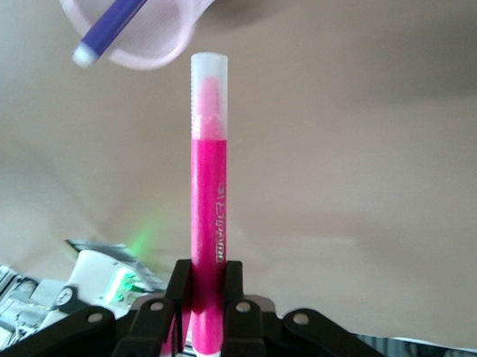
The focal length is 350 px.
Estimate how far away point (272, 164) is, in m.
0.406
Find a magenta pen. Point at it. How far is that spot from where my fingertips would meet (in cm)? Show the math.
Where the fingertips would meet: at (211, 281), depth ≈ 16.4 cm
Magenta pen: at (209, 121), depth ≈ 14.3 cm
Ahead = object depth - fingertip depth = 14.3 - 16.4 = -2.1 cm
Right of the fingertips ≈ 0.1 cm
Down from the fingertips ≈ -7.4 cm
Distance = √(ahead² + right² + down²) = √((-2.1)² + 0.1² + (-7.4)²) = 7.7 cm
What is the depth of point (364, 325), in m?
0.638
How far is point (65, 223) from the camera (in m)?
0.736
